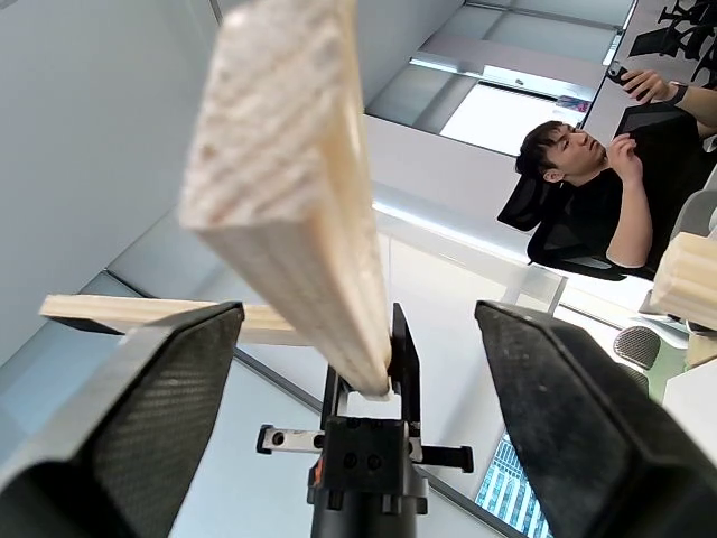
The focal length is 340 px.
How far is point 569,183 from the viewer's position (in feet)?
3.863

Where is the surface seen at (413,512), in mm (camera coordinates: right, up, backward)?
(24, -95, -145)

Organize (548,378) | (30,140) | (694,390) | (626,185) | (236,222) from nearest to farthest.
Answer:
(236,222) < (548,378) < (694,390) < (626,185) < (30,140)

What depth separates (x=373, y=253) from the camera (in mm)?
88

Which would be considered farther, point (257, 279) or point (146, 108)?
point (146, 108)

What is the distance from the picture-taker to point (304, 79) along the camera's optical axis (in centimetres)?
4.6

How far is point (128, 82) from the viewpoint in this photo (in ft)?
4.925

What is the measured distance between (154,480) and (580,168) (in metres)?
1.371

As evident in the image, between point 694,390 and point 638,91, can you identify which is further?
point 638,91

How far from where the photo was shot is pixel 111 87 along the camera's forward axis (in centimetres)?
146.1

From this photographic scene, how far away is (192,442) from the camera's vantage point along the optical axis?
2.81 inches

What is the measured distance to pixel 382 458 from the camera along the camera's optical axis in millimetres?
140

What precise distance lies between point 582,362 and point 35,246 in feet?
6.869

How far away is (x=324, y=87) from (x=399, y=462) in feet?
0.453

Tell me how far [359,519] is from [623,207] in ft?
3.914

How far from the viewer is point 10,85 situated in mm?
1189

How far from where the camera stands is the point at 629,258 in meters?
0.980

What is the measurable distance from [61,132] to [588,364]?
6.394ft

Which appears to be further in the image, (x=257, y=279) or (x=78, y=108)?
(x=78, y=108)

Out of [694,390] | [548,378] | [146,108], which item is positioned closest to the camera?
[548,378]

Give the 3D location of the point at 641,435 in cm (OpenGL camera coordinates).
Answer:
(4.0, -2.1, -4.8)

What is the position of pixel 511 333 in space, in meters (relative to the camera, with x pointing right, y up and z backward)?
(0.037, -0.011, -0.082)

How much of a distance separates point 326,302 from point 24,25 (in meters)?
1.834
